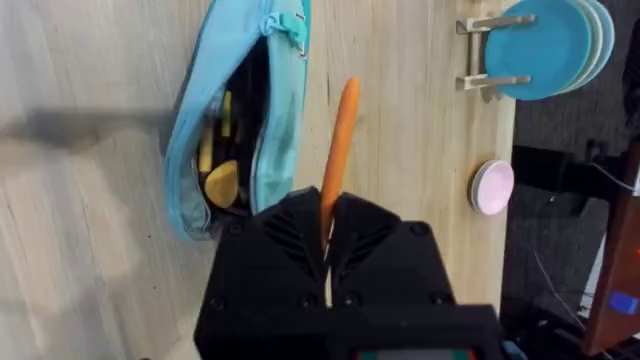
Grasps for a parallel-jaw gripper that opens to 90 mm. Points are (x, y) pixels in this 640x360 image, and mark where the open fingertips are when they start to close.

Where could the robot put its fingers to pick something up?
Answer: [[477, 215], [494, 155]]

